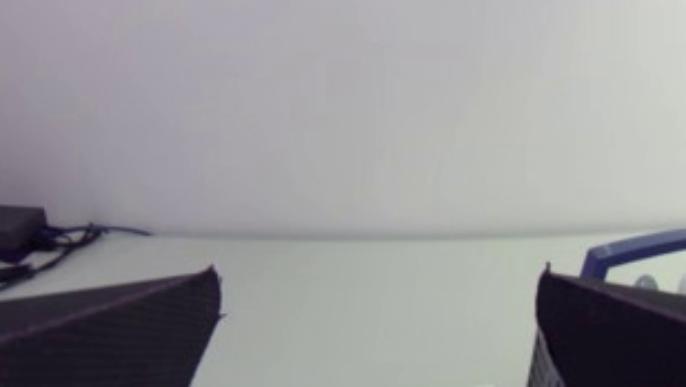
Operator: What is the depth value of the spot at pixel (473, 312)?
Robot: Estimated at 0.603 meters.
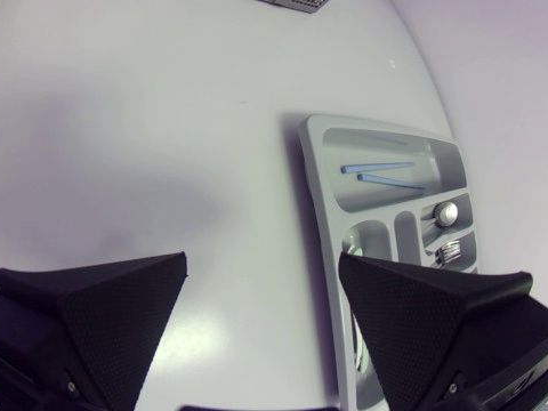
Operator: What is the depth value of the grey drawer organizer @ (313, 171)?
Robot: Estimated at 0.191 meters.
